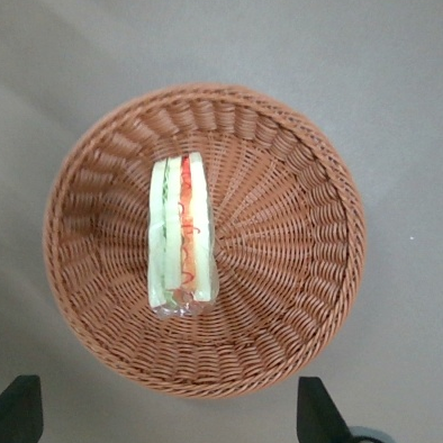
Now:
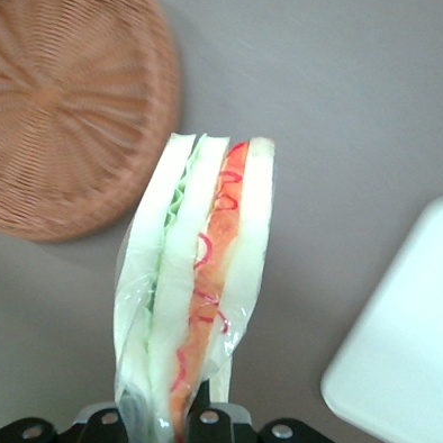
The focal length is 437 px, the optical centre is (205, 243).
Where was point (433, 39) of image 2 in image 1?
out of view
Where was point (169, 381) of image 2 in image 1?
out of view
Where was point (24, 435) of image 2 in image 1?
on the gripper
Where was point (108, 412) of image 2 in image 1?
on the gripper
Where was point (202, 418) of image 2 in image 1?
on the gripper
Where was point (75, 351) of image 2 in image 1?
out of view
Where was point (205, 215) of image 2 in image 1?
out of view
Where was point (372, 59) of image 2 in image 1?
out of view
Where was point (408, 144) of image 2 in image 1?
out of view
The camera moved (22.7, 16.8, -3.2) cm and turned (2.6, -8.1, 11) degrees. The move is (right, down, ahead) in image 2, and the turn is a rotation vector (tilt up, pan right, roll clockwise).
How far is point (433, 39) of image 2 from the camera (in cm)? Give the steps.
Same point in image 1: out of view, so can't triangulate
Depth: about 41.7 cm
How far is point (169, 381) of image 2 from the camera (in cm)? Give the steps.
Same point in image 1: out of view, so can't triangulate
Depth: about 12.7 cm
